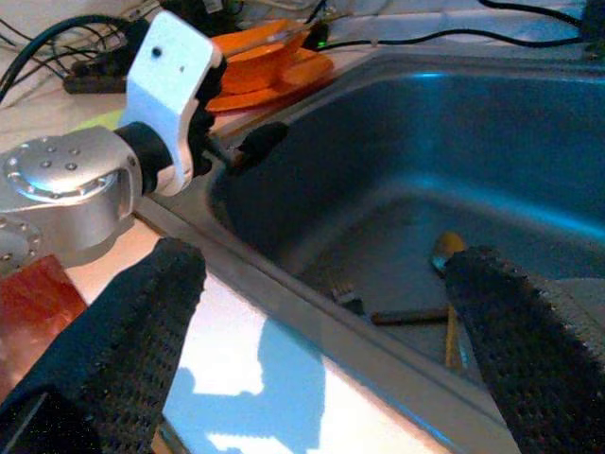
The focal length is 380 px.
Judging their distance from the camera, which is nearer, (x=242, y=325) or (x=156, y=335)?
(x=156, y=335)

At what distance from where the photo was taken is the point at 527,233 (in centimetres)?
42.2

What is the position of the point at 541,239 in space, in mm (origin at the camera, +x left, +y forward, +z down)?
(-268, 412, 19)

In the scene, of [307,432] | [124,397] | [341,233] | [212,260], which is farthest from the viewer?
[341,233]

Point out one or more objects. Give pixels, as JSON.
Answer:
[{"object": "spoon", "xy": [444, 261]}, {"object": "fork", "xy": [346, 301]}]

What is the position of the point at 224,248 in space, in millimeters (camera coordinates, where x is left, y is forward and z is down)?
(52, 262, 18)

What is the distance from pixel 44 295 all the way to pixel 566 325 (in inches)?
22.82

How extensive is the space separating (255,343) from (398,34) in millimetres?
512

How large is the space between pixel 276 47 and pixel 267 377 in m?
0.38

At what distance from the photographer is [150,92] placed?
0.736 feet

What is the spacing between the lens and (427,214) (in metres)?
0.48

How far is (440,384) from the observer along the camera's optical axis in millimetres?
157

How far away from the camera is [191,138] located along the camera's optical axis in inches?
9.50

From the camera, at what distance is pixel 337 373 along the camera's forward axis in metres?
0.17

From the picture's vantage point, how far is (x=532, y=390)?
71 mm

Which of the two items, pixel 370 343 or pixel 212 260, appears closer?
pixel 370 343

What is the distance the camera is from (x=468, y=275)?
0.09 meters

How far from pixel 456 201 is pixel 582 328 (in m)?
0.45
